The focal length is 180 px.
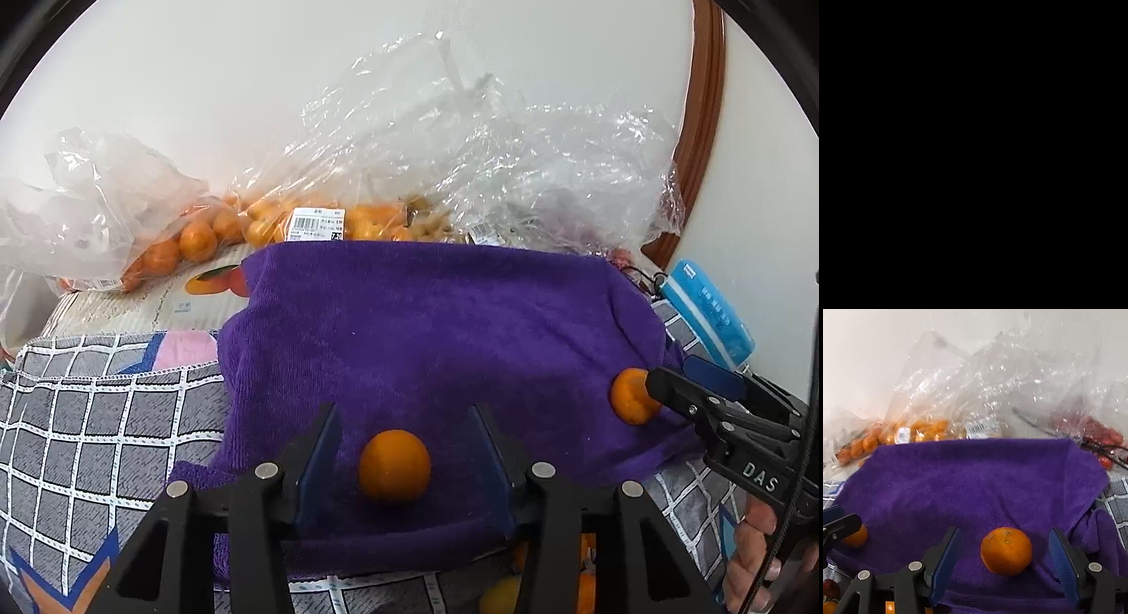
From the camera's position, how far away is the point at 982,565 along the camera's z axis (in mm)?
142

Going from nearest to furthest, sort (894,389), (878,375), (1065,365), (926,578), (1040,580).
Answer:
(926,578) → (1040,580) → (1065,365) → (894,389) → (878,375)

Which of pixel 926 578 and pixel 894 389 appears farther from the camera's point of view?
pixel 894 389

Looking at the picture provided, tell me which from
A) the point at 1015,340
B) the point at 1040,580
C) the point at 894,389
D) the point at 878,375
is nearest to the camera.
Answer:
the point at 1040,580

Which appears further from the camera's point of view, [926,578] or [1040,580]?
[1040,580]

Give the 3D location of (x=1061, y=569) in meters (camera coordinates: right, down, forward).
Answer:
(0.040, 0.051, 0.069)

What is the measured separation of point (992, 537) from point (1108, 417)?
297mm

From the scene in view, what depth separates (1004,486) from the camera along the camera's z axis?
0.219m

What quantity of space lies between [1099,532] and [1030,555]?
60 millimetres

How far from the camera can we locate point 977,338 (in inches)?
12.36

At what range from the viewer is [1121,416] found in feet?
0.813

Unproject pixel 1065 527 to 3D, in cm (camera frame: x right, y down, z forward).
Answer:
(8.3, 6.1, 14.8)

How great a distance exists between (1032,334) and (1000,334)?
0.062 meters

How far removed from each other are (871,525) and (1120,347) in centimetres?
54.4

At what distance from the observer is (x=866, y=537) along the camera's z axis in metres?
0.178

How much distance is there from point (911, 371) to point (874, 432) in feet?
0.599

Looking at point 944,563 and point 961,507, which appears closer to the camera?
point 944,563

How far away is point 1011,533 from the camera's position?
13.4 cm

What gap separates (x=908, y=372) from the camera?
0.309 m

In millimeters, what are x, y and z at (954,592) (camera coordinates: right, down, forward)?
(-18, 87, 101)

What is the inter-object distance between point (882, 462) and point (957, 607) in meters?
0.256

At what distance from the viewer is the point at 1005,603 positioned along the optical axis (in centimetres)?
8.8

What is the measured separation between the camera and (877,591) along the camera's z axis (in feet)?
0.184
